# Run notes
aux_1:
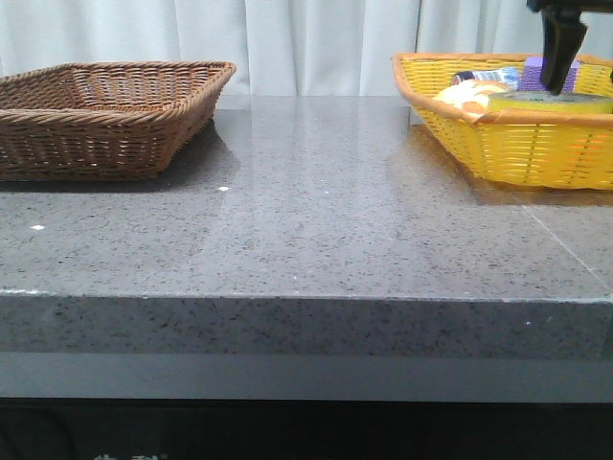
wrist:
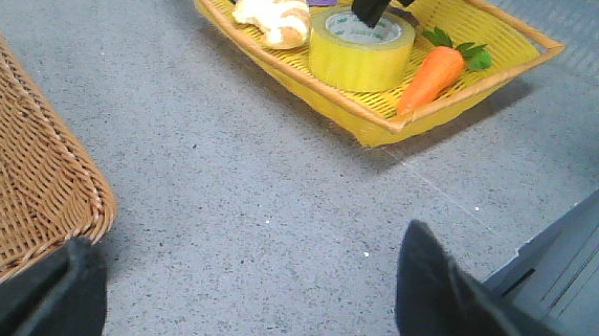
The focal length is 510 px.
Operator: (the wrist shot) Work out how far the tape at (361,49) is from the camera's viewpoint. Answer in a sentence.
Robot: The depth of the tape at (361,49) is 20.2 inches.
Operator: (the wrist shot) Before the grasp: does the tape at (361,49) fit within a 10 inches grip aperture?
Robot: Yes
